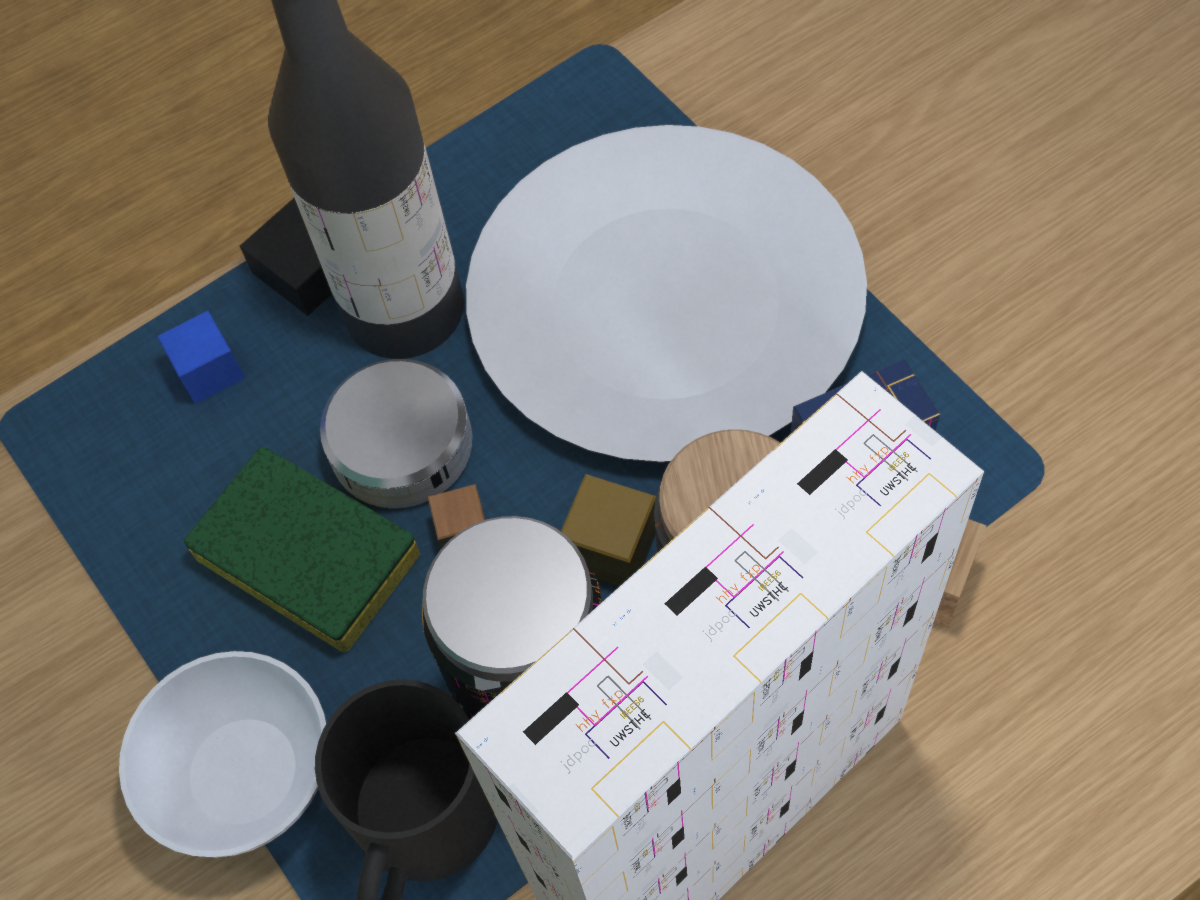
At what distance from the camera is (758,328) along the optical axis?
945mm

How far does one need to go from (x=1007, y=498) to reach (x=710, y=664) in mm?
397

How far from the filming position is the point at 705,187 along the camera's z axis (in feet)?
3.249

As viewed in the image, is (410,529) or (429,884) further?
(410,529)

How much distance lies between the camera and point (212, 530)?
2.896 feet

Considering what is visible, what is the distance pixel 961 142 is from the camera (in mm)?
1007

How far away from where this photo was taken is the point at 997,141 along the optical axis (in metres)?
1.006

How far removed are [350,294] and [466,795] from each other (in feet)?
1.021

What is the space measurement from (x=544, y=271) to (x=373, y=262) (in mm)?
140

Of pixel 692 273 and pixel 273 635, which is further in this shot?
pixel 692 273

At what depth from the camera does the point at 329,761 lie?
30.09 inches

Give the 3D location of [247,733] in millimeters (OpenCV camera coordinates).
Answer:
(-191, 154, 848)

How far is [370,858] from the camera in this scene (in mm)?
736

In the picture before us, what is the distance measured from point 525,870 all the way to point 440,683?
0.559 feet

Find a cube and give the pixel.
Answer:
(455, 512)

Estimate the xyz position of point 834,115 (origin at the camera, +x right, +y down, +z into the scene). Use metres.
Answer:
(0.154, -0.219, 1.024)

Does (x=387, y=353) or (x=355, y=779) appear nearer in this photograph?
(x=355, y=779)

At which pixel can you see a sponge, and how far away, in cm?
[303,548], 87.4 cm

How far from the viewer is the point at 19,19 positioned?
217.0 centimetres
